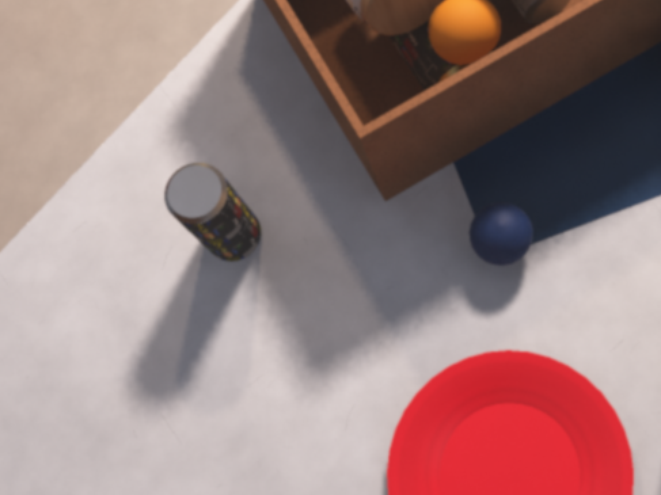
**Taking 190cm as the threshold, is the point at column 600, row 45 beyond it from the camera? Yes or no?**
no

**I want to know how far the plate at column 509, row 460 is from the camera. Reply in plain English.**
97.4cm from the camera.

**Range to the point at column 487, row 114? Reply in plain English.**
The depth is 99.2cm.

**What is the distance between the camera and the point at column 451, row 406? Reply in plain English.**
98.8cm.

**Tell me if the point at column 411, row 83 is farther away than the point at column 183, row 41. Yes or no?**
no

**If I'm looking through this camera, how far away is the point at column 363, row 163? Reply in plain English.**
Somewhere near 105.5cm.

**How far back from the lens is the point at column 376, row 137? Reply in plain English.**
I'd say 91.1cm.

**Kindly provide the distance between the point at column 411, row 83 and the plate at column 509, row 460. Reply in plain English.**
roughly 36.5cm

